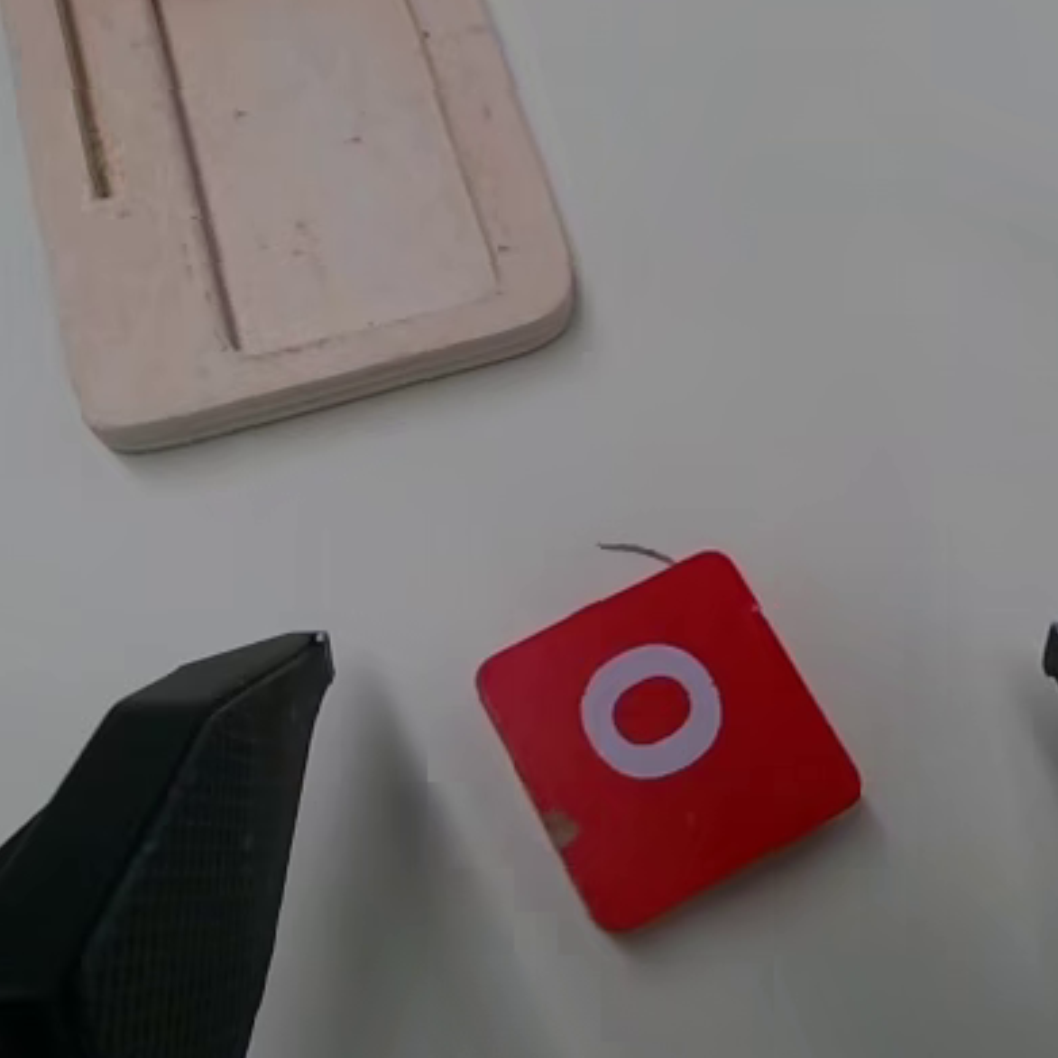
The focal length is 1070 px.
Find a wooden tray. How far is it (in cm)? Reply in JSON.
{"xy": [296, 212], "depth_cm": 14.5}
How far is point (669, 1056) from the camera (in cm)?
11.4
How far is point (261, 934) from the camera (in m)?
0.083
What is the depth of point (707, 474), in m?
0.138
